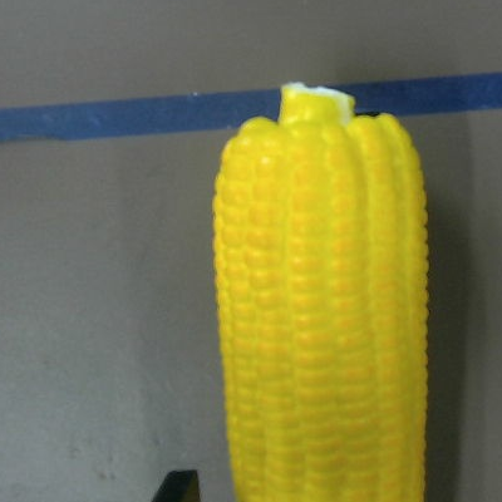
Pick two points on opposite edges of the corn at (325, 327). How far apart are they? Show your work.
Physical span ≈ 4.7 cm
Edges: (220, 330), (426, 325)
Apparent span = sqrt((426 - 220)^2 + (330 - 325)^2) = 206 px
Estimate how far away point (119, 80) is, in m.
0.157
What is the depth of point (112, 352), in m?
0.167
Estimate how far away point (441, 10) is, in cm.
15.8
